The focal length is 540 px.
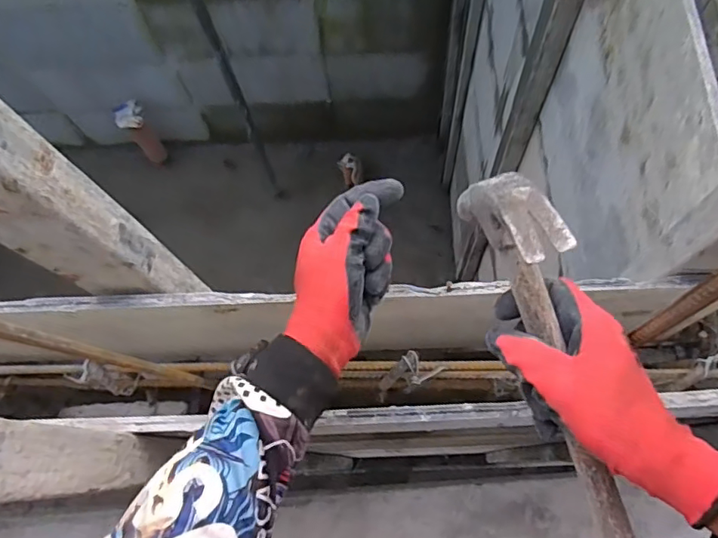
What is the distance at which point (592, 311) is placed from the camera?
13.53 inches

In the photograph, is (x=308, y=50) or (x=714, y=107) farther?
(x=308, y=50)

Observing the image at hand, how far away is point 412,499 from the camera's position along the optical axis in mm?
646

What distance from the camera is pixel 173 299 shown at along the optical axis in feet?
1.745

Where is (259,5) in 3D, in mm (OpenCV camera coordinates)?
(-383, -1022, 2126)

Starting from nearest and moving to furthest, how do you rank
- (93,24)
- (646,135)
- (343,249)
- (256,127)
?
(343,249) < (646,135) < (93,24) < (256,127)

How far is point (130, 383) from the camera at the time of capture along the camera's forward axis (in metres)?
0.662

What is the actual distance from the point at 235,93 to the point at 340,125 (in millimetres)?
720

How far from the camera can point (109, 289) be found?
53.2cm

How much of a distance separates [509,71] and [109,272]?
48.84 inches

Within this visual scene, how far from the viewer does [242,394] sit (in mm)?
377

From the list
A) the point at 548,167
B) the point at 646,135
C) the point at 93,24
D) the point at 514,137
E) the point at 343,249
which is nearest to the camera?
the point at 343,249

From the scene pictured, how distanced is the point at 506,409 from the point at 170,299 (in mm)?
334

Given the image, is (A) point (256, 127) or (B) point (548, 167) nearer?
(B) point (548, 167)

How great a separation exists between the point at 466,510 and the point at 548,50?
82.3cm

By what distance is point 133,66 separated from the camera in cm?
244.7

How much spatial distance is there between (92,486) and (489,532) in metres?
0.442

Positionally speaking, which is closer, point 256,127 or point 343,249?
point 343,249

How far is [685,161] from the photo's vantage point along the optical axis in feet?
1.967

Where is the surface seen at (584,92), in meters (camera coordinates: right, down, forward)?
(0.383, -0.299, 0.892)

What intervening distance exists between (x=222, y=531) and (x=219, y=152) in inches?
105.38

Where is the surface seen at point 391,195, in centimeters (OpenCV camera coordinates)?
(2.8, -6.2, 45.2)

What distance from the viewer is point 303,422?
39.6 cm
